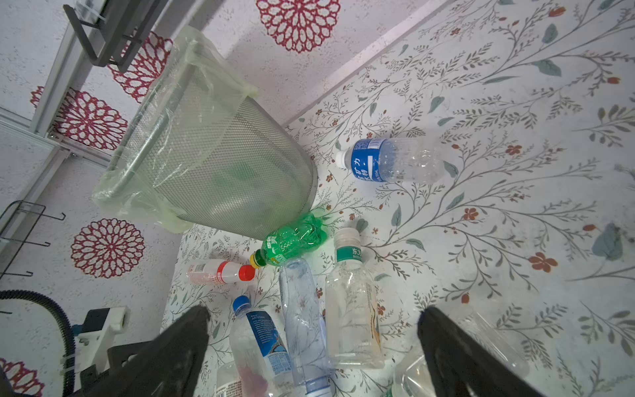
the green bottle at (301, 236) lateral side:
left
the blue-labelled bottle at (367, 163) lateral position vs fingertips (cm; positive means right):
7.6
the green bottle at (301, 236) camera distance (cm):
37.5
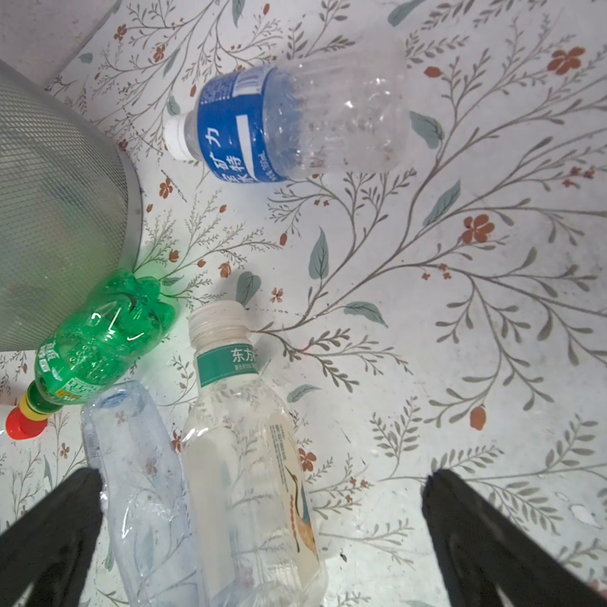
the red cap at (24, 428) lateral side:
left
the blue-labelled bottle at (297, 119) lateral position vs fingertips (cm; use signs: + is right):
1.6
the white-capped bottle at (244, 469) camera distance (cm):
18.2
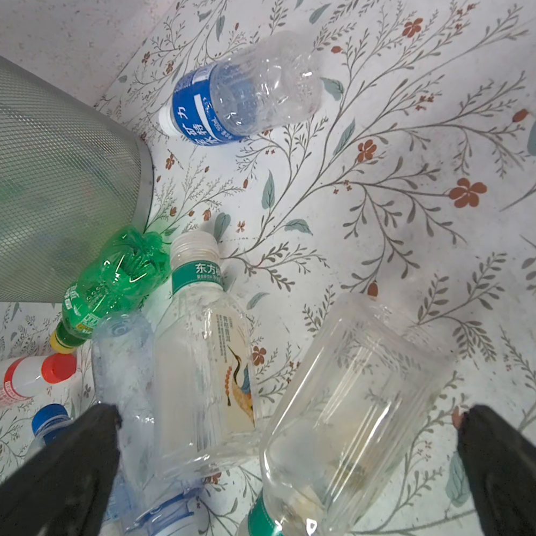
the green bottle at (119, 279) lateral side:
left
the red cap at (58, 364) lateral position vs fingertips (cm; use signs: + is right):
-27.1
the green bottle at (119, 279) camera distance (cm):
33.8
